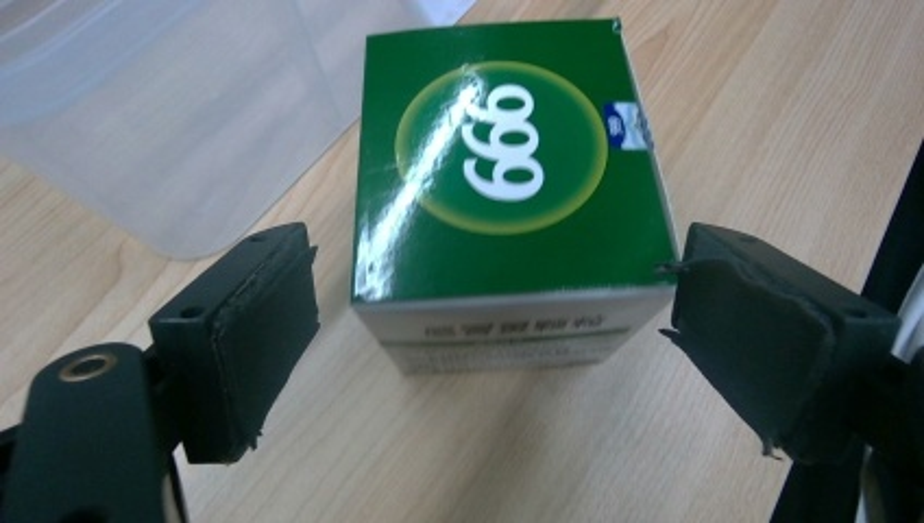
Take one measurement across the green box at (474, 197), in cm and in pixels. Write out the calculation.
Actual size ≈ 7.4 cm
Opposite edges: (357, 204), (661, 186)
Size in pixels = √((661 − 357)² + (204 − 186)²) = 305 px
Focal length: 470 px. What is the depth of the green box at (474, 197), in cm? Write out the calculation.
Distance from the camera = focal length × actual size / size in pixels = 470 × 7.4 / 305 = 11.4 cm
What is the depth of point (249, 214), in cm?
20.4
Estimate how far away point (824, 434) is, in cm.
7.0
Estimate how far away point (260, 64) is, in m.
0.167
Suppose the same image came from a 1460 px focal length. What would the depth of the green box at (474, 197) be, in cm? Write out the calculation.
Distance from the camera = focal length × actual size / size in pixels = 1460 × 7.4 / 305 = 35.4 cm
